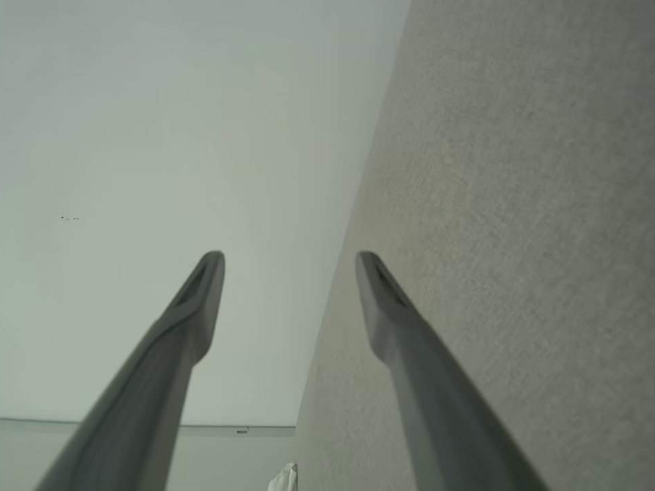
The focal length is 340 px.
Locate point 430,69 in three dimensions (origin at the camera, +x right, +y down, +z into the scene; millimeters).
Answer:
(83, -143, 279)

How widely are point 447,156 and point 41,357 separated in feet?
3.59

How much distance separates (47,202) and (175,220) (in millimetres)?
254

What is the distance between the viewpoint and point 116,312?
760 mm

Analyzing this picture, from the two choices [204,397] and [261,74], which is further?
[204,397]

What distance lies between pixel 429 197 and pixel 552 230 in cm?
10.3

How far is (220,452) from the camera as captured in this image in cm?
101.4

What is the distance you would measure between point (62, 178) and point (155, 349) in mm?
700

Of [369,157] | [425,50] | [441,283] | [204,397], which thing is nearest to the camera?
[441,283]

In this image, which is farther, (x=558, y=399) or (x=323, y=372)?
(x=323, y=372)

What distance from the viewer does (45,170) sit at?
56.0 centimetres

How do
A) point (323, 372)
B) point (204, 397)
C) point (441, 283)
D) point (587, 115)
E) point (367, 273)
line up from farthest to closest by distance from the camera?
point (204, 397) → point (323, 372) → point (441, 283) → point (587, 115) → point (367, 273)

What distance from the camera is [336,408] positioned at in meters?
0.41

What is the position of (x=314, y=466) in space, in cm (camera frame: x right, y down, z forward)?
(-2.0, 32.9, 49.4)

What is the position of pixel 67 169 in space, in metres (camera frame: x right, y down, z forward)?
(-0.487, -0.144, 0.565)

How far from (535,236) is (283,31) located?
50.2 centimetres

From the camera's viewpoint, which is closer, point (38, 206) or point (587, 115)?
point (587, 115)

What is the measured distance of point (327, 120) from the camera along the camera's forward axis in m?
0.59

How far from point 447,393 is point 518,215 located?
142 millimetres

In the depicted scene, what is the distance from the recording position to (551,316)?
159 millimetres

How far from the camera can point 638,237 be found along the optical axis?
13.0cm

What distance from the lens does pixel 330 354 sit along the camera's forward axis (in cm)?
46.7

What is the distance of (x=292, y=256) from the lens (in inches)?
29.10
